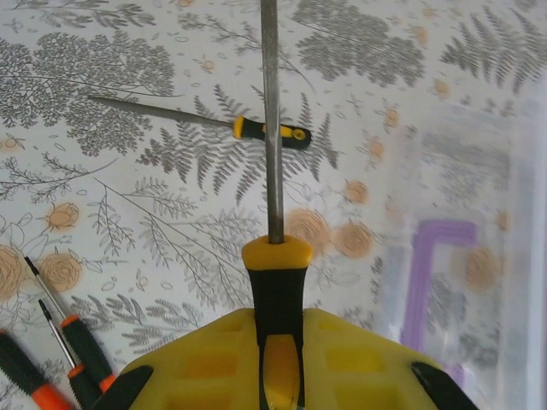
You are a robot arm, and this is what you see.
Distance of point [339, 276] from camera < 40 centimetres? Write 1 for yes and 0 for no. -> 1
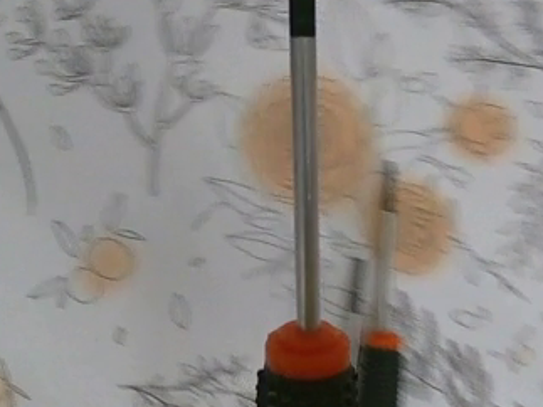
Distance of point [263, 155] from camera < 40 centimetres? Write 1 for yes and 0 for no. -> 1
